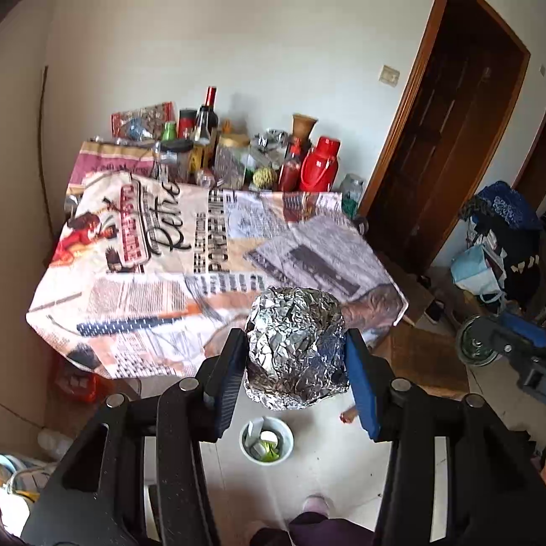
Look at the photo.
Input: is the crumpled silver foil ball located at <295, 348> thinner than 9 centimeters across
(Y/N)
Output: Y.
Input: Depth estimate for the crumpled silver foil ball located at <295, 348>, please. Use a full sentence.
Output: The range from the camera to the crumpled silver foil ball located at <295, 348> is 9.6 centimeters.
